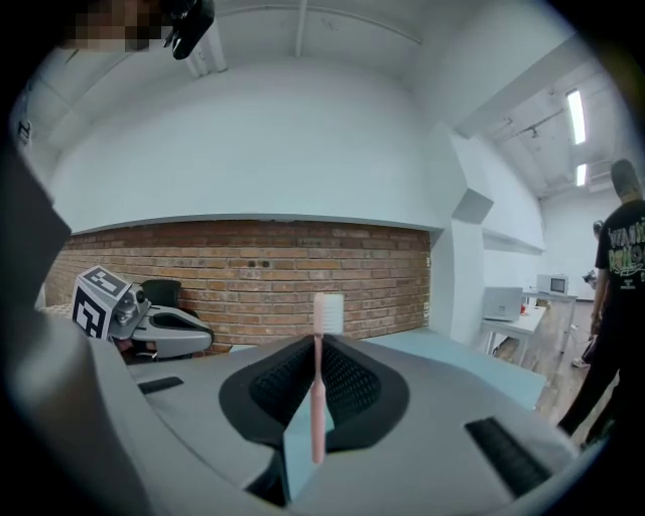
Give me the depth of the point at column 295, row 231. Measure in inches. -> Roughly 30.7 in from the viewpoint.
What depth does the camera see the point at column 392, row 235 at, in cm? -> Around 87.6 cm.
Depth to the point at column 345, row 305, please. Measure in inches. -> Maybe 31.5 in.
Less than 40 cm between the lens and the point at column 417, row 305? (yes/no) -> No
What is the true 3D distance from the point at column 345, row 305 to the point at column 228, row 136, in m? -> ~1.111 m
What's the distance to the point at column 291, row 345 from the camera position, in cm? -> Its depth is about 9.1 cm.
